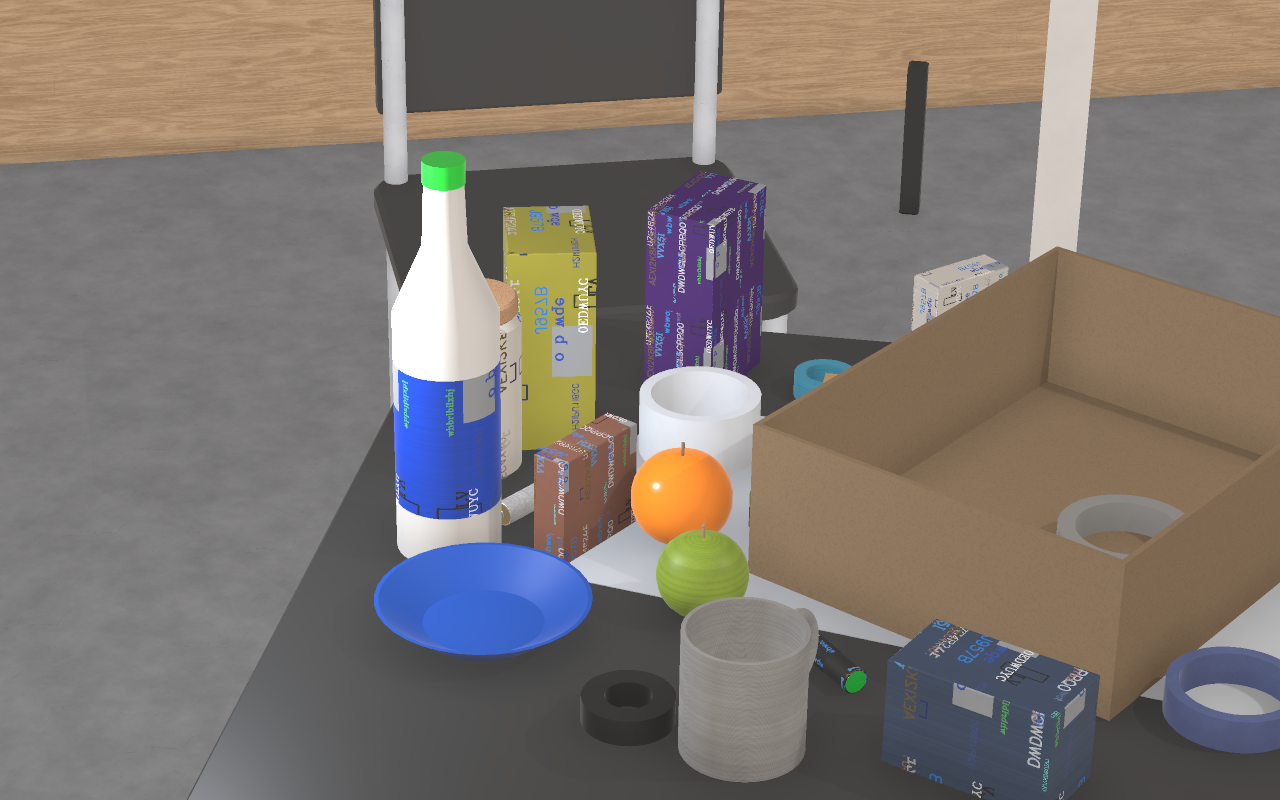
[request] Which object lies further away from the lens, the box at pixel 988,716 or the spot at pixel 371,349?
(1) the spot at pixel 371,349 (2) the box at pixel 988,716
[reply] 1
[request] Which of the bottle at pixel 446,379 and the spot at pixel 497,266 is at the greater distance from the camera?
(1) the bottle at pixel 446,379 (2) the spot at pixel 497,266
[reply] 2
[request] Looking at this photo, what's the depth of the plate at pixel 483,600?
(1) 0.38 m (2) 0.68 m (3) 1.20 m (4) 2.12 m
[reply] 4
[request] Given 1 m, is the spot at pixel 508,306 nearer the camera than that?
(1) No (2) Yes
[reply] 1
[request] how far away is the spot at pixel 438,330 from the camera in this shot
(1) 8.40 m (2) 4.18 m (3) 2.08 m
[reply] 3
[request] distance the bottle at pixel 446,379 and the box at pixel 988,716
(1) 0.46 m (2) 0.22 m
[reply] 1
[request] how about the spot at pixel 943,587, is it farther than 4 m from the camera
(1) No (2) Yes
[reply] 1
